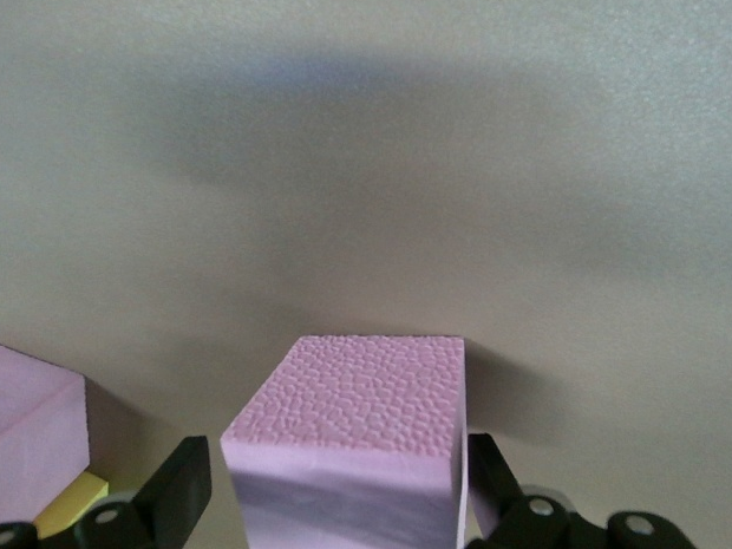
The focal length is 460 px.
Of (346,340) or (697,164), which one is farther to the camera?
(346,340)

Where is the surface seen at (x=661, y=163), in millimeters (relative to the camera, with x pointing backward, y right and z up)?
(-121, 80, 30)

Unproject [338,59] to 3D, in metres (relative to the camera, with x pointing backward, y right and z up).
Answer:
(-0.132, -0.008, 0.062)

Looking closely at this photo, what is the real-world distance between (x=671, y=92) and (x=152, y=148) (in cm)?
15.8

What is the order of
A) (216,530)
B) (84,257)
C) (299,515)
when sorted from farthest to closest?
(216,530), (84,257), (299,515)

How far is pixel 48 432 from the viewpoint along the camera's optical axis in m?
0.199

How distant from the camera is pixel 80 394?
214mm

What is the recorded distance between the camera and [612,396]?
15.0 cm

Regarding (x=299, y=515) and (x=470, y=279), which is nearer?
(x=299, y=515)

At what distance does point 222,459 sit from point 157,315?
75 mm

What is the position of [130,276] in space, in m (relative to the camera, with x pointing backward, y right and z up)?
(-0.182, -0.094, -0.001)

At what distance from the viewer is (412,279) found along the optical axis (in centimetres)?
15.2

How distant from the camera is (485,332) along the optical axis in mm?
153

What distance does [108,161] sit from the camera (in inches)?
6.48

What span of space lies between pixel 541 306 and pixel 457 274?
0.093 ft

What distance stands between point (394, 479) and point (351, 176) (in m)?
0.088

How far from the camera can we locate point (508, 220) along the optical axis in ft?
0.450

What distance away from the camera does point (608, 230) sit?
13.1 centimetres

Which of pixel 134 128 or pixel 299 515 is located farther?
pixel 134 128

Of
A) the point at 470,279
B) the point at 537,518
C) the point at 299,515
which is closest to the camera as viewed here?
the point at 537,518

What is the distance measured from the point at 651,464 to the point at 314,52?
175 millimetres

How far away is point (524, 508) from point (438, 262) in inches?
2.90

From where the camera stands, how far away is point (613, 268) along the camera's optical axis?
0.135 metres
